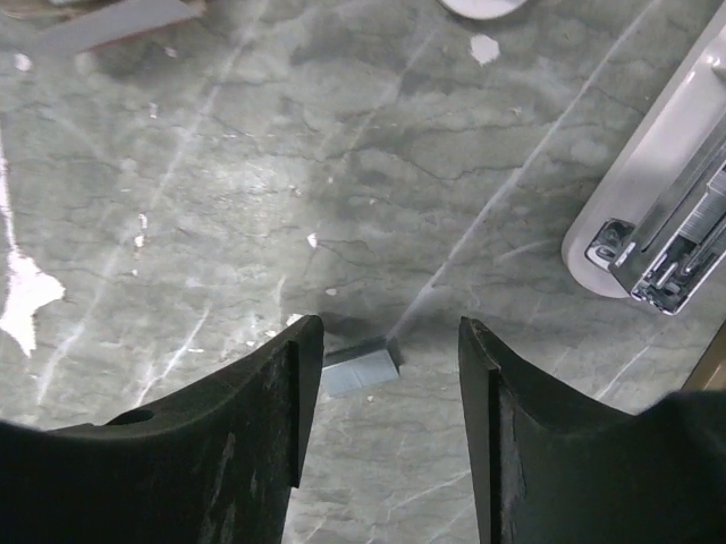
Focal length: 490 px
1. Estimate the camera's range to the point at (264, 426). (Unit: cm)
9.4
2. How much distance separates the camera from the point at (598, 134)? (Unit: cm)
12.6
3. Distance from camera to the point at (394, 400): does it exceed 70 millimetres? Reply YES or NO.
YES
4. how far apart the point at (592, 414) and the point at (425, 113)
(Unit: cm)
8.5
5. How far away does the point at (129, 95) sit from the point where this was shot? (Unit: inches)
5.1
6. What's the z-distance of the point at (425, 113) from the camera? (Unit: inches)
5.0
